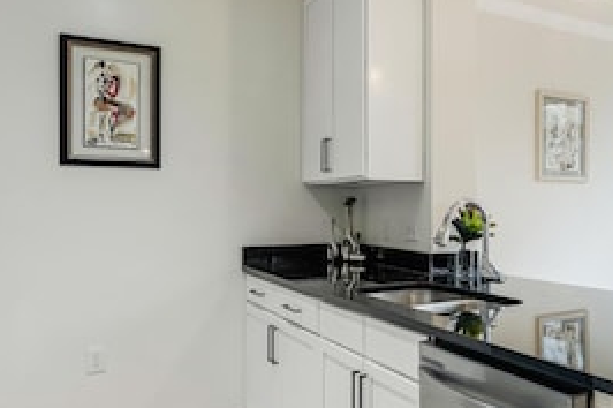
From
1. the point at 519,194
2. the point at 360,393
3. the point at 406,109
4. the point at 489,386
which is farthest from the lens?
the point at 519,194

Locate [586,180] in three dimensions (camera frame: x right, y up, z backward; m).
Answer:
(2.17, 0.18, -4.38)

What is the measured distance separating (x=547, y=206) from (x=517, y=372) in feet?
10.6

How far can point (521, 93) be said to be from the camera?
4.22m

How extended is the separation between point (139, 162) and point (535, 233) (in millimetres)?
2625

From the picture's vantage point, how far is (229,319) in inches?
137

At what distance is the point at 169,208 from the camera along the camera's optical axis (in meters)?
3.39

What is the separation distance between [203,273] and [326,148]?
0.92 meters

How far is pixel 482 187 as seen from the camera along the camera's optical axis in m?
4.07

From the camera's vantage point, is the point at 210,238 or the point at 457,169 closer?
the point at 457,169

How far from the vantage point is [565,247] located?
14.1 feet

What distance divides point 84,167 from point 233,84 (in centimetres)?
83

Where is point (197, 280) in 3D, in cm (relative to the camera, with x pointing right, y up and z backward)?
(-52, -40, -343)

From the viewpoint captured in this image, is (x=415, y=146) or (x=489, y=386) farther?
(x=415, y=146)

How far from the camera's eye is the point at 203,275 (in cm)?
345

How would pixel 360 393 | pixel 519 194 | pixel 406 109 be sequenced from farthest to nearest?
pixel 519 194
pixel 406 109
pixel 360 393

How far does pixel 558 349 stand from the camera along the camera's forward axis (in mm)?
1312

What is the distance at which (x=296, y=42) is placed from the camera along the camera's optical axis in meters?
3.63

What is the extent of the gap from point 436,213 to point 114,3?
185 centimetres

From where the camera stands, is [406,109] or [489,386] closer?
[489,386]

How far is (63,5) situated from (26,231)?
1047 mm

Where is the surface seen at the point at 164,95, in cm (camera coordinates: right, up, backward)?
(-65, 54, -338)

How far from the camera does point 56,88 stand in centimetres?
321
